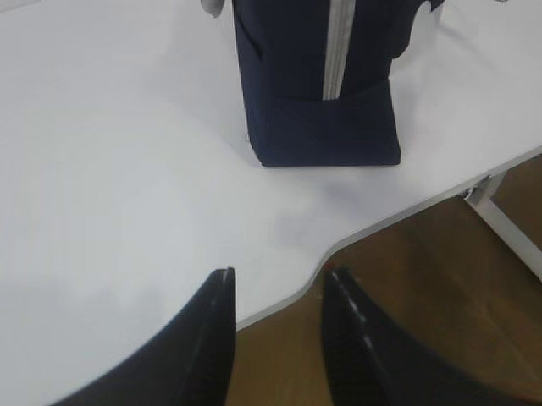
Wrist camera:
**Question:** Camera distance of the table at (111, 169)? Give it in mm. Leave out the unit.
**Answer:** 430

**Question:** Pixel (392, 340) to the table at (111, 169), how far? Give it in mm. Leave out the unit.
**Answer:** 400

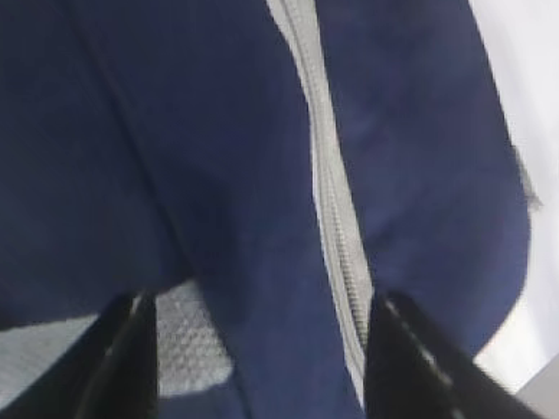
**Question:** Camera distance of pixel (229, 290)? Give it in mm. Leave out the unit.
**Answer:** 143

**Question:** Pixel (558, 5) to pixel (529, 376), how far? Give it in mm. Leave out the unit.
**Answer:** 300

